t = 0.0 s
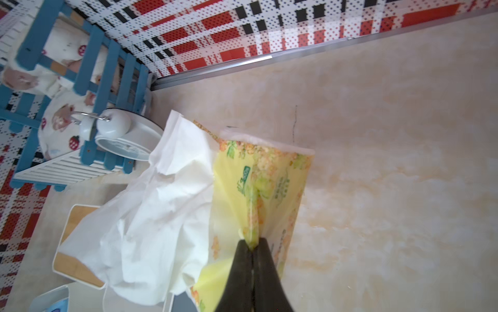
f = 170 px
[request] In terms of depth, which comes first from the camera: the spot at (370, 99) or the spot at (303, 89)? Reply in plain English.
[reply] Comparing the spot at (370, 99) with the spot at (303, 89), the nearer to the camera is the spot at (370, 99).
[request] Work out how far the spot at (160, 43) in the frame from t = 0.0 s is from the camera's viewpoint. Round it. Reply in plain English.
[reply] The depth at the spot at (160, 43) in the frame from t = 0.0 s is 0.42 metres.
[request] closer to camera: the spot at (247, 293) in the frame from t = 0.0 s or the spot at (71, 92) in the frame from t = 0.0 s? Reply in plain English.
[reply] Of the spot at (247, 293) in the frame from t = 0.0 s and the spot at (71, 92) in the frame from t = 0.0 s, nearest the camera position is the spot at (247, 293) in the frame from t = 0.0 s.
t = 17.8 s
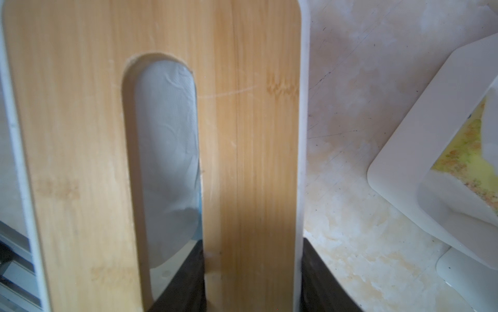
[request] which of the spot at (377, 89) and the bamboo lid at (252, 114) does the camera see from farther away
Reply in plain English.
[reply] Comparing how far the spot at (377, 89) and the bamboo lid at (252, 114) are from the camera, the farther is the spot at (377, 89).
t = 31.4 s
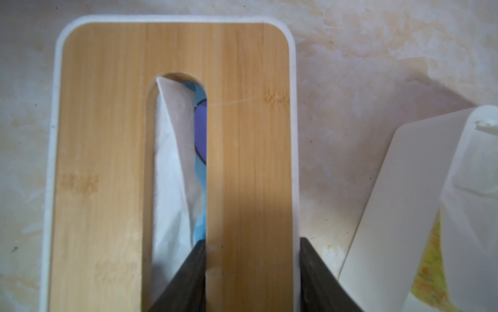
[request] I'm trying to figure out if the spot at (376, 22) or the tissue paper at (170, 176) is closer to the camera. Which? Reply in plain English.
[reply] Of the two, the spot at (376, 22) and the tissue paper at (170, 176), the one nearest the camera is the tissue paper at (170, 176).
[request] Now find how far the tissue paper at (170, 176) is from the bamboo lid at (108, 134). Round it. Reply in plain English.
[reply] The direct distance between the bamboo lid at (108, 134) and the tissue paper at (170, 176) works out to 0.03 metres.
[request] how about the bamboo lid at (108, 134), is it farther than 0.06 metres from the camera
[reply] yes
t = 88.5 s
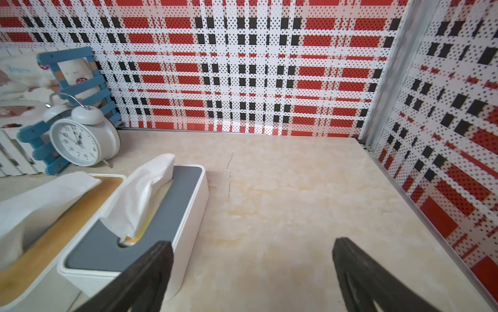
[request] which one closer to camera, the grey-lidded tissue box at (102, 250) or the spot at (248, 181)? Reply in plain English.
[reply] Comparing how far the grey-lidded tissue box at (102, 250) and the spot at (248, 181) are from the camera, the nearer is the grey-lidded tissue box at (102, 250).
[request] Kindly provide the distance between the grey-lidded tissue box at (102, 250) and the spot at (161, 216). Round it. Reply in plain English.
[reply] The grey-lidded tissue box at (102, 250) and the spot at (161, 216) sit about 0.07 metres from each other.
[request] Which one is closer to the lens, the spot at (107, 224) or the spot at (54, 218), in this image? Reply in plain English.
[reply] Comparing the spot at (107, 224) with the spot at (54, 218), the nearer to the camera is the spot at (107, 224).
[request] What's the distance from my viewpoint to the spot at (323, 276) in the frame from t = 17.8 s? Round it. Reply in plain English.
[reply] The depth at the spot at (323, 276) in the frame from t = 17.8 s is 0.07 metres.
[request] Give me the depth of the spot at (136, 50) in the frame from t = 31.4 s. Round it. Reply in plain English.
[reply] The spot at (136, 50) in the frame from t = 31.4 s appears at a camera distance of 0.09 metres.
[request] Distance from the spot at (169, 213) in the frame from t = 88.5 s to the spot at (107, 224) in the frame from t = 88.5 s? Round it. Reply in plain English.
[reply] The segment joining the spot at (107, 224) in the frame from t = 88.5 s and the spot at (169, 213) in the frame from t = 88.5 s has a length of 0.07 metres.
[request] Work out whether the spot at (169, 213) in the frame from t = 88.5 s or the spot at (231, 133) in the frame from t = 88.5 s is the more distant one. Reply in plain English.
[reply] Checking the spot at (169, 213) in the frame from t = 88.5 s against the spot at (231, 133) in the frame from t = 88.5 s, the farther from the camera turns out to be the spot at (231, 133) in the frame from t = 88.5 s.
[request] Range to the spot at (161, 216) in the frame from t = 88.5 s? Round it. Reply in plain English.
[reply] The spot at (161, 216) in the frame from t = 88.5 s has a depth from the camera of 0.24 metres.
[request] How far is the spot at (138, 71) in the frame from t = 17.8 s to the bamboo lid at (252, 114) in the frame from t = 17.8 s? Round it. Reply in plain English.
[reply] Taking depth into account, the spot at (138, 71) in the frame from t = 17.8 s and the bamboo lid at (252, 114) in the frame from t = 17.8 s are 0.05 metres apart.
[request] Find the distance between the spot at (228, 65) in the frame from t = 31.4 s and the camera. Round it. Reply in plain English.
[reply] The distance from the camera to the spot at (228, 65) in the frame from t = 31.4 s is 0.09 metres.
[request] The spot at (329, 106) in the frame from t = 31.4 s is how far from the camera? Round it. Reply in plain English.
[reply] Seen from the camera, the spot at (329, 106) in the frame from t = 31.4 s lies at a depth of 0.18 metres.
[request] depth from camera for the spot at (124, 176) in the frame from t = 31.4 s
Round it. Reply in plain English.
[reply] The z-distance from the camera to the spot at (124, 176) in the frame from t = 31.4 s is 0.09 metres.
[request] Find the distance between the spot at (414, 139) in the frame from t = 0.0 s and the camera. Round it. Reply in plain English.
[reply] The depth of the spot at (414, 139) in the frame from t = 0.0 s is 0.23 metres.
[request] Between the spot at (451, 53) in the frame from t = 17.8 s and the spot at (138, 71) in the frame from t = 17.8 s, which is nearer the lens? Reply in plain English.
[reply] Comparing how far the spot at (138, 71) in the frame from t = 17.8 s and the spot at (451, 53) in the frame from t = 17.8 s are from the camera, the nearer is the spot at (138, 71) in the frame from t = 17.8 s.
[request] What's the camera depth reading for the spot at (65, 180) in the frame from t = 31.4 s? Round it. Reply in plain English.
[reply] The depth of the spot at (65, 180) in the frame from t = 31.4 s is 0.09 metres.
